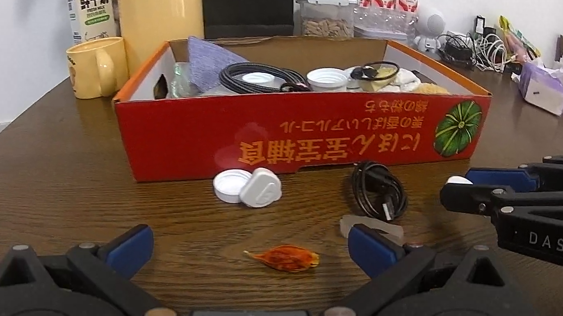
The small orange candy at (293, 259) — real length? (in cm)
My estimate is 3.7 cm.
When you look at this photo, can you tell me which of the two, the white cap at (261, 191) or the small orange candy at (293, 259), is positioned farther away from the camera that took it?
Farther: the white cap
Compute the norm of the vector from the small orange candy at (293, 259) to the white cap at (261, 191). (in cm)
About 5.7 cm apart.
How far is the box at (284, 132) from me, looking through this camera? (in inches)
Approximately 8.7 in.
